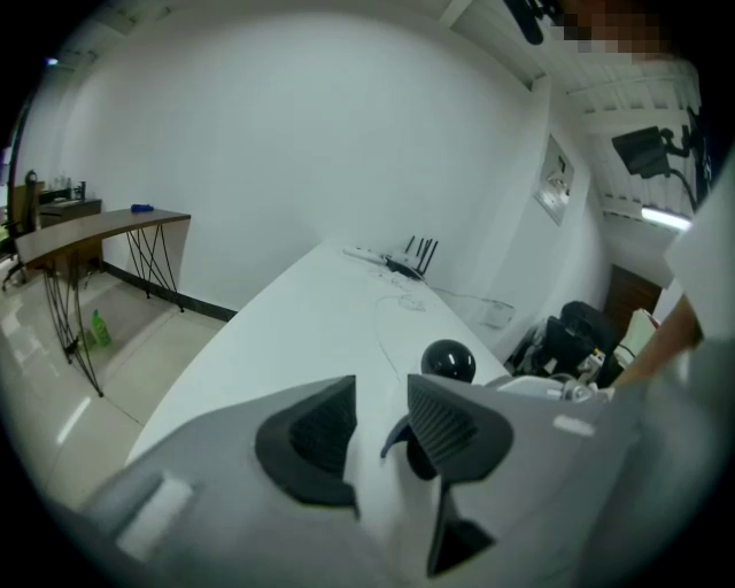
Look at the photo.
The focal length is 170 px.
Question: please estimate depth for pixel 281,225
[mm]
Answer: 840 mm

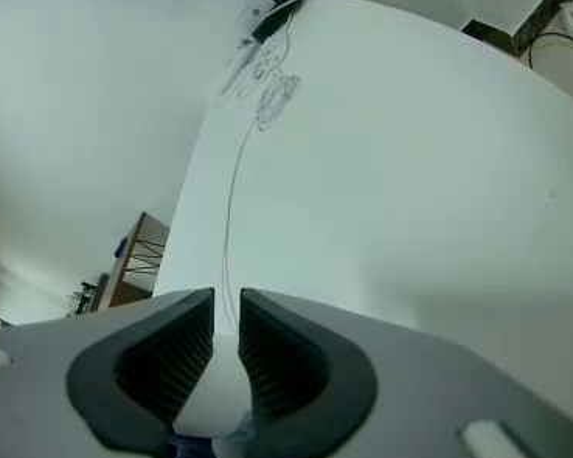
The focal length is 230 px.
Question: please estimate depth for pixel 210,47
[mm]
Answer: 643 mm

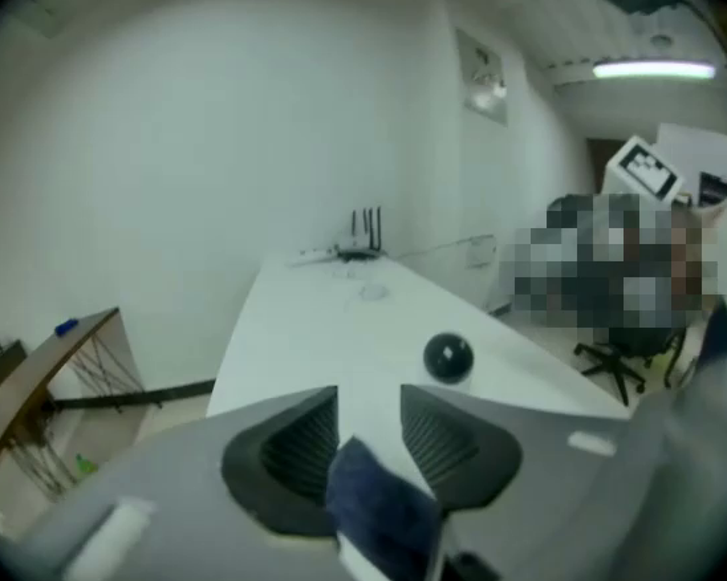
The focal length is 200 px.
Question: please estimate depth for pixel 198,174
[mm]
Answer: 648 mm

